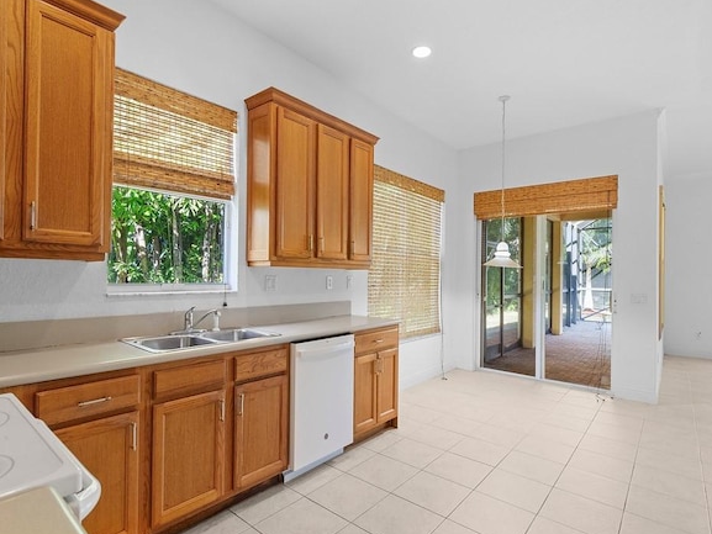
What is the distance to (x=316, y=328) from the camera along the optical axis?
288 centimetres

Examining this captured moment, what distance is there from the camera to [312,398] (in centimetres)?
263

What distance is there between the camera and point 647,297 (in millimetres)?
4156

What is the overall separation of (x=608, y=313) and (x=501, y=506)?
325cm

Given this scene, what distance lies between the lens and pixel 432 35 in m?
3.03

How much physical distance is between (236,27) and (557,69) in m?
2.61

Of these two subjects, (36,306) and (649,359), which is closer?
(36,306)

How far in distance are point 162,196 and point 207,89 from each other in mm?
776

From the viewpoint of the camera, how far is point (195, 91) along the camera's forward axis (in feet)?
8.73

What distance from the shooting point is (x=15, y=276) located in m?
1.95

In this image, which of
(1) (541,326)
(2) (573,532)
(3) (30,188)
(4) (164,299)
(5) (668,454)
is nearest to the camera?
(3) (30,188)

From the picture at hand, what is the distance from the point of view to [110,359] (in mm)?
1779

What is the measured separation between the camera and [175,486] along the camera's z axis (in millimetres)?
1985

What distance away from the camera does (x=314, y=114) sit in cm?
302

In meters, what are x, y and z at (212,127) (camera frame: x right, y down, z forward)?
(-0.97, -0.94, 2.78)

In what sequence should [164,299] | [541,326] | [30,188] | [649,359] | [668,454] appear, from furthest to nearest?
[541,326] → [649,359] → [668,454] → [164,299] → [30,188]

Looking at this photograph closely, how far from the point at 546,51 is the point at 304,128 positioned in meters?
2.00

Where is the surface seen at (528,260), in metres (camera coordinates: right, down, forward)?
(2.30, -0.08, 5.45)

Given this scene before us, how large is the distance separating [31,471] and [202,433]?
1.34 m

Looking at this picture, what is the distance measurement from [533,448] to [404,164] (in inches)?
120

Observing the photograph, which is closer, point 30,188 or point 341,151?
point 30,188

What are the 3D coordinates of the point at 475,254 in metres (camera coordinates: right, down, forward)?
(1.59, -0.16, 5.43)

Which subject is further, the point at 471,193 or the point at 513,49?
the point at 471,193
